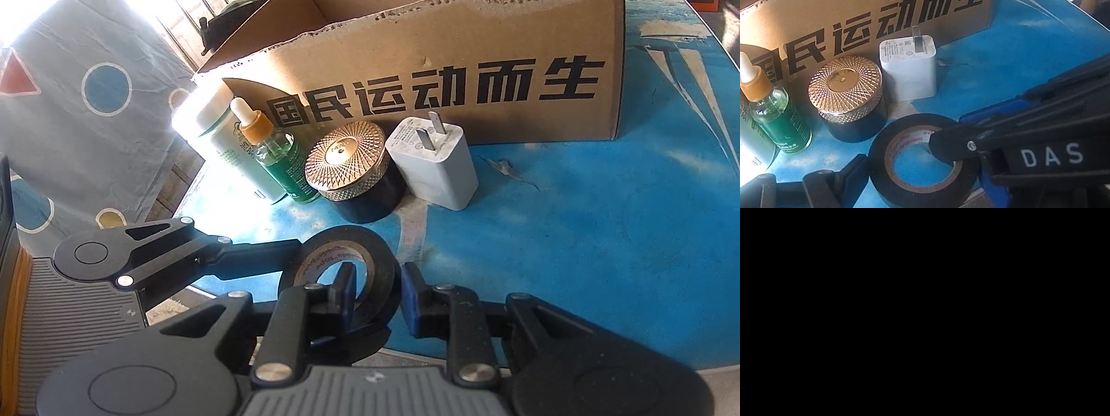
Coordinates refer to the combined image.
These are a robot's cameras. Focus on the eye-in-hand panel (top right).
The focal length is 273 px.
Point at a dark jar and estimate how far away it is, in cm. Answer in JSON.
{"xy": [849, 95], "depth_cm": 19.1}
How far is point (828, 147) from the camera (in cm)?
21.6
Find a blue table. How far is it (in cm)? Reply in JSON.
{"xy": [1031, 51], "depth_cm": 28.0}
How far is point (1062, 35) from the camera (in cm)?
29.8
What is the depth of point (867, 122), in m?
0.204
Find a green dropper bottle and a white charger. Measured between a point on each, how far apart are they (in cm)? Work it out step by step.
Green dropper bottle: at (776, 110), depth ~ 17.6 cm
White charger: at (909, 68), depth ~ 21.3 cm
Difference in the image plane ~ 10.0 cm
Depth difference = 21.3 - 17.6 = 3.7 cm
Straight-line distance = sqrt(difference in the image plane**2 + depth difference**2) = sqrt(10.0**2 + 3.7**2) = 10.7 cm
